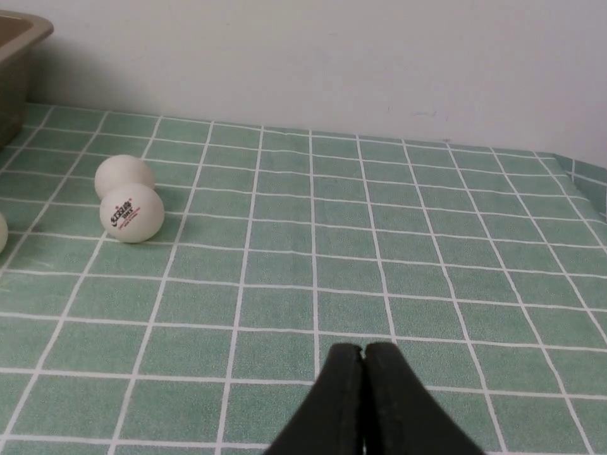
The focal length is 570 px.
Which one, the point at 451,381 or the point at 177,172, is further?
the point at 177,172

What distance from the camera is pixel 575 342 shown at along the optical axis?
35.0 centimetres

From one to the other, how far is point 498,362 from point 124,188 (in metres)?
0.26

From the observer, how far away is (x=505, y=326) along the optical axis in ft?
1.17

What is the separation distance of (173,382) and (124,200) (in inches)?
5.19

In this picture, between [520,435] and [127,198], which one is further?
[127,198]

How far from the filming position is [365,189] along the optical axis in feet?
1.60

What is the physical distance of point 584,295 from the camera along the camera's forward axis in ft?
1.29

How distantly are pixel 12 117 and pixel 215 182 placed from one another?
0.17m

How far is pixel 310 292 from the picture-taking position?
36.7 centimetres

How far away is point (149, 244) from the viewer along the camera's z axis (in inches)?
15.54

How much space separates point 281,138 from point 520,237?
0.24 metres

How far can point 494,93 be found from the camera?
1.802 ft

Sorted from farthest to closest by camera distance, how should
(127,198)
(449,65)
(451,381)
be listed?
(449,65) → (127,198) → (451,381)

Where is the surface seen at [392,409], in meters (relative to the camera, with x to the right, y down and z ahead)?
(0.014, 0.028, 0.086)

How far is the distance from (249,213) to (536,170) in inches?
11.65

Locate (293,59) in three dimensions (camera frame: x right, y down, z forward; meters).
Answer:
(-0.009, -0.155, 0.535)

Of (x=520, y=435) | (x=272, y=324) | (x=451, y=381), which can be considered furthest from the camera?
(x=272, y=324)

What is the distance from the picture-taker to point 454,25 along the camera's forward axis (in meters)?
0.51

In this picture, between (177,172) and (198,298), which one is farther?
(177,172)

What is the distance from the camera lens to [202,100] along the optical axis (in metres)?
0.56

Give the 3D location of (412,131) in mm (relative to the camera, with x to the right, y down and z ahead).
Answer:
(110, -98, 575)

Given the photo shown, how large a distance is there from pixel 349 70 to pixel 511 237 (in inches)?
8.63
